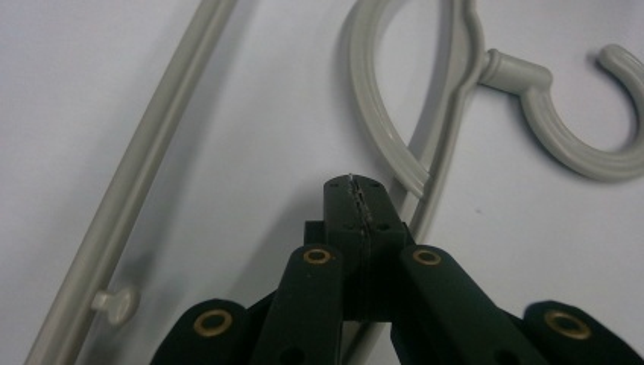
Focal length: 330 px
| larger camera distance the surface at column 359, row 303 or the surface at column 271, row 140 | surface at column 271, row 140 |
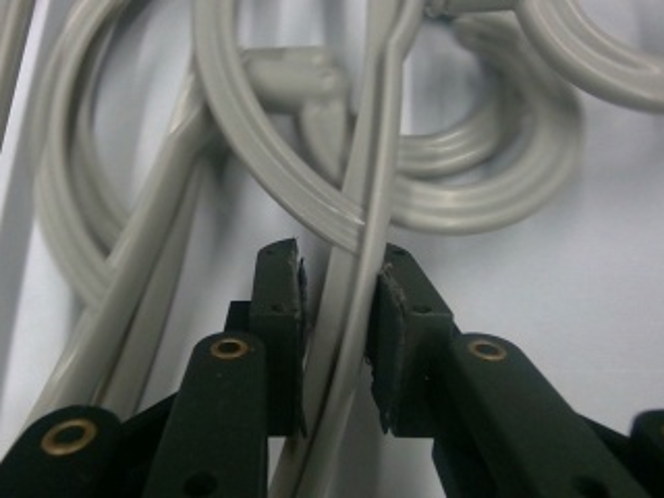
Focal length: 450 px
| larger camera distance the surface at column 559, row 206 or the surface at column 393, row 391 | surface at column 559, row 206 |
